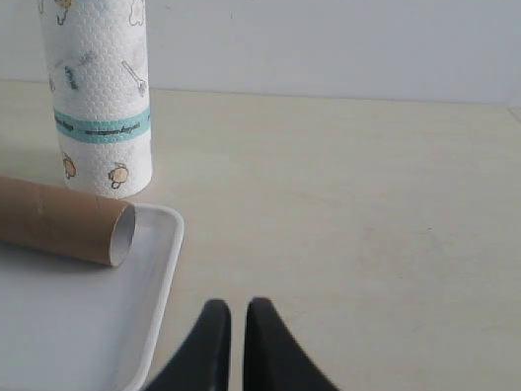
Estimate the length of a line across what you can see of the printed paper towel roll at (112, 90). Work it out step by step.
True size ~ 7.7 cm
Opposite edges: (52, 93), (148, 89)
Size in the image = sqrt((148 - 52)**2 + (93 - 89)**2) = 96 px
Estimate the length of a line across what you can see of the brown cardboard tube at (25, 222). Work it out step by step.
True size ~ 4.7 cm
Opposite edges: (21, 245), (34, 183)
Size in the image = sqrt((34 - 21)**2 + (245 - 183)**2) = 63 px
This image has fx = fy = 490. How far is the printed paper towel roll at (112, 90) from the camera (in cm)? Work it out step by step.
Distance from the camera = focal length * true size / size in the image = 490 * 7.7 / 96 = 39.3 cm
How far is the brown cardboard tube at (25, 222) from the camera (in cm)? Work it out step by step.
Distance from the camera = focal length * true size / size in the image = 490 * 4.7 / 63 = 36.6 cm
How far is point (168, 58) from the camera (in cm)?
64.4
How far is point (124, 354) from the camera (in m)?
0.311
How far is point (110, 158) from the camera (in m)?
0.425
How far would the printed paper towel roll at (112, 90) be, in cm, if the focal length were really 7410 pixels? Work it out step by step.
Distance from the camera = focal length * true size / size in the image = 7410 * 7.7 / 96 = 594.3 cm
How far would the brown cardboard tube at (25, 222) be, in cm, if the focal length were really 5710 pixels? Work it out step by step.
Distance from the camera = focal length * true size / size in the image = 5710 * 4.7 / 63 = 426.0 cm
